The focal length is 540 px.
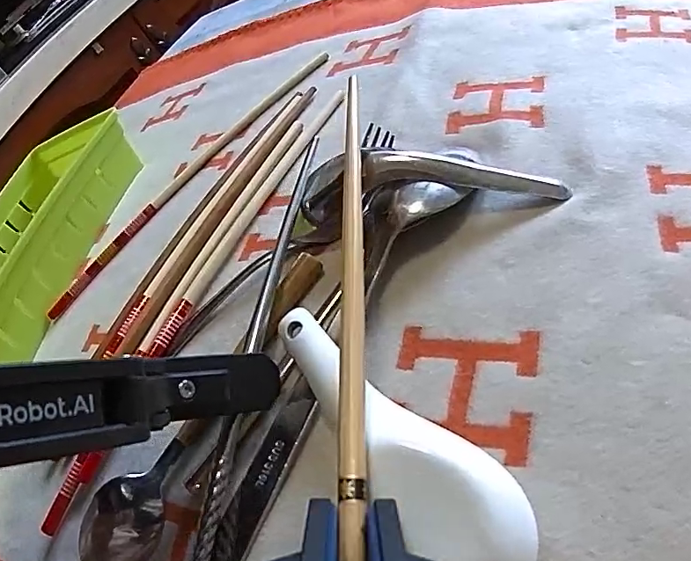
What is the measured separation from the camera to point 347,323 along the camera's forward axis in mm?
145

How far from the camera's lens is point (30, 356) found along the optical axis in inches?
10.73

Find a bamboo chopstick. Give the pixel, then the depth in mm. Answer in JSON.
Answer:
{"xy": [350, 297], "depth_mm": 150}

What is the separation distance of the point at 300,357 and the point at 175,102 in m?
0.321

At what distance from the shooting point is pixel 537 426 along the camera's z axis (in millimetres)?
140

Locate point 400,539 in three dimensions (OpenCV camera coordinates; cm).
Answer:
(1.1, 5.1, 9.7)

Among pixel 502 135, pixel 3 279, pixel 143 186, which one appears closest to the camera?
pixel 502 135

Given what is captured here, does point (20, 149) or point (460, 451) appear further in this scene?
point (20, 149)

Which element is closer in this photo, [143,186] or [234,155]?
[234,155]

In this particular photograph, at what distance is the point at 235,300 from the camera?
22.5cm

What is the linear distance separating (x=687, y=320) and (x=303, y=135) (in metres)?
0.211

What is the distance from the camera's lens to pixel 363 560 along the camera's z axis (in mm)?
103

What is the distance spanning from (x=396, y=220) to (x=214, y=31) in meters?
0.435

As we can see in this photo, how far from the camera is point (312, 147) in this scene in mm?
275

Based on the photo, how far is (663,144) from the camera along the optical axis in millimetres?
186

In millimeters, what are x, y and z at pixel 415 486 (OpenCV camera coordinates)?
(18, 51, 125)

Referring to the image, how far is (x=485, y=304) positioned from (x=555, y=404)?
0.142 feet

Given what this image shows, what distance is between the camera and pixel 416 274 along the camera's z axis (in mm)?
193
